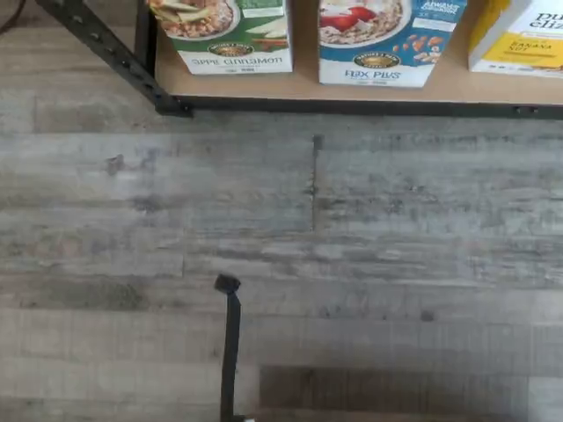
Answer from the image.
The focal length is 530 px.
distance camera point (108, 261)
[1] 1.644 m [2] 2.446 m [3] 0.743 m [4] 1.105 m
3
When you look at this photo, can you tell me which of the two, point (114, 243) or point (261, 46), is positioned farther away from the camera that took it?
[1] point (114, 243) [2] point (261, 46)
1
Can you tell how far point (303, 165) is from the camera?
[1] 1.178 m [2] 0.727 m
2
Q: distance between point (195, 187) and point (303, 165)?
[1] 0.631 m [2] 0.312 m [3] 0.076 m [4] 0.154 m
4
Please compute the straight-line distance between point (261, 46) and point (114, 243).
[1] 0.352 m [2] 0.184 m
1
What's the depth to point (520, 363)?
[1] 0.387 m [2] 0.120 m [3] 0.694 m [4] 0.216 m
3
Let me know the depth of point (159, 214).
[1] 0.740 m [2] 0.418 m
1
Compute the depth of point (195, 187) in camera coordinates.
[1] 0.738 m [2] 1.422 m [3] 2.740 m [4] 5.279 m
1
